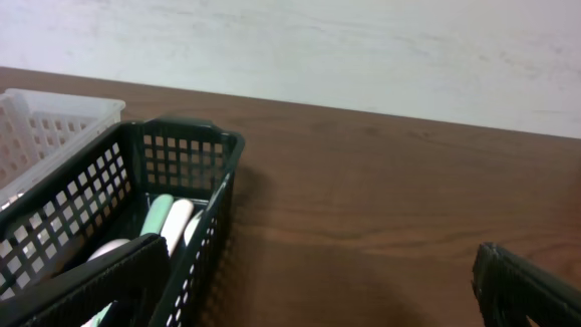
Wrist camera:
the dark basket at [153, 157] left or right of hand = left
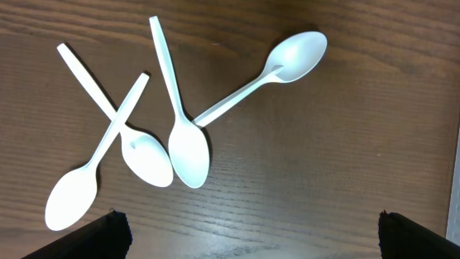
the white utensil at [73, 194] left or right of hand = left
